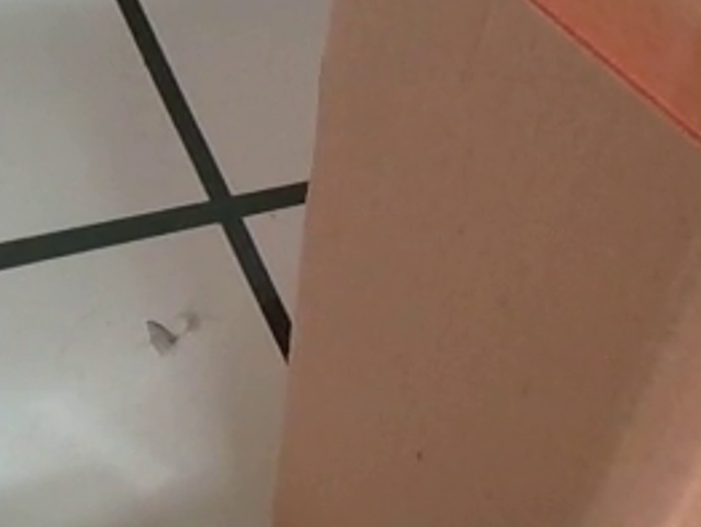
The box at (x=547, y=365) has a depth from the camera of 76 millimetres.
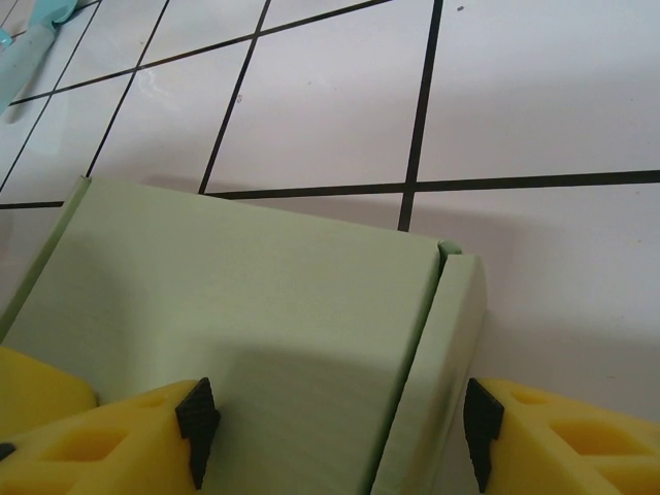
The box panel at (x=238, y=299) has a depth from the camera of 106 millimetres.
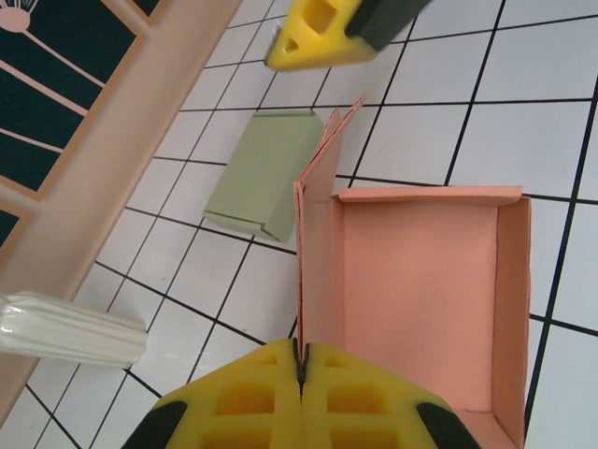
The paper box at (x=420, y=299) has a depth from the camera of 230 millimetres.
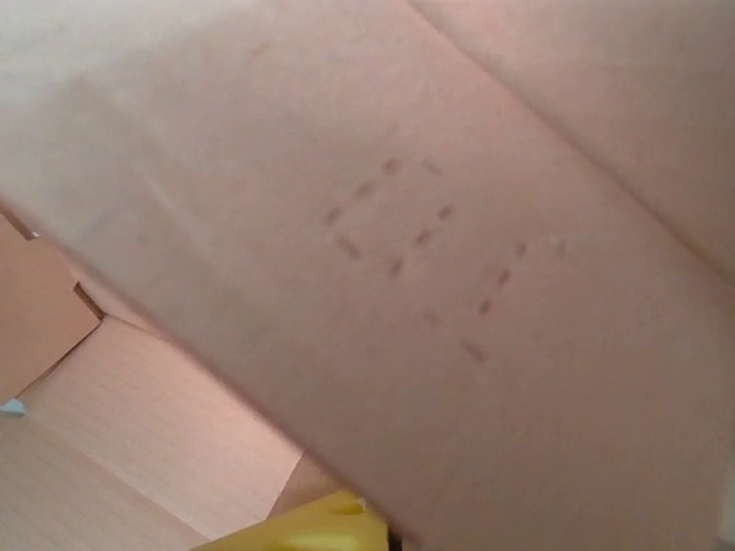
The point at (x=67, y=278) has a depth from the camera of 173 millimetres.
